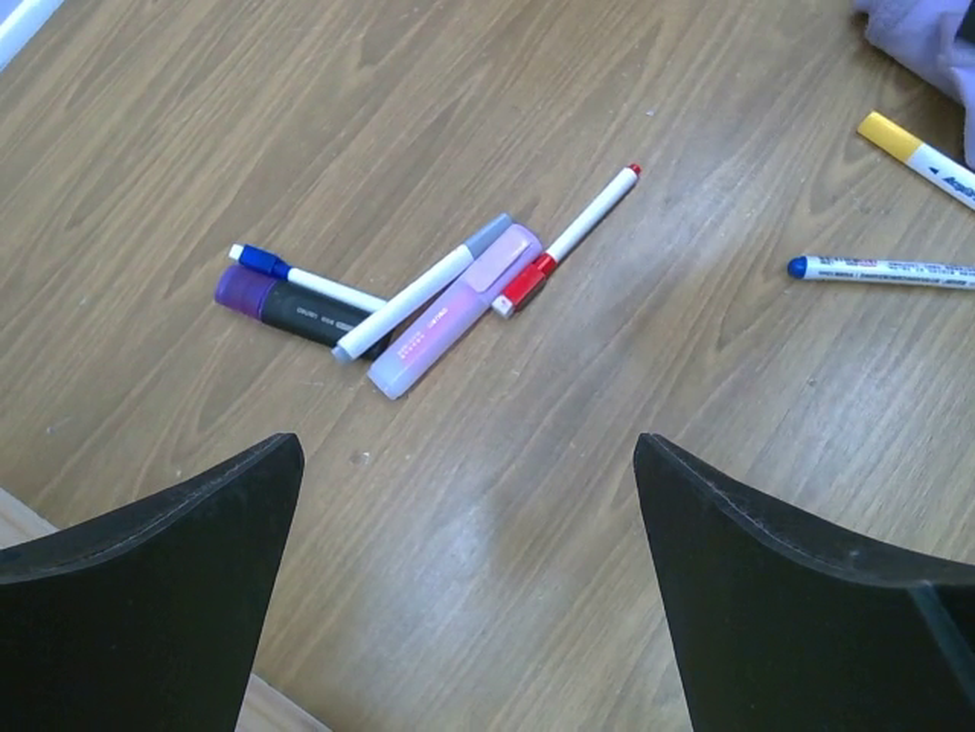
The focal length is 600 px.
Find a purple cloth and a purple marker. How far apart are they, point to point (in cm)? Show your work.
Purple cloth: pixel (916, 31), depth ≈ 30.5 cm
Purple marker: pixel (454, 311), depth ≈ 32.1 cm
Gap in the image plane ≈ 27.9 cm
Depth gap = 32.1 - 30.5 = 1.6 cm
Distance = sqrt(gap in the image plane^2 + depth gap^2) = sqrt(27.9^2 + 1.6^2) = 27.9 cm
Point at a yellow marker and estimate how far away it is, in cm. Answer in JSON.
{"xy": [891, 138], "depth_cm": 31.0}
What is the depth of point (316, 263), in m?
0.356
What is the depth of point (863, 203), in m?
0.314
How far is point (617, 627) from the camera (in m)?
0.290
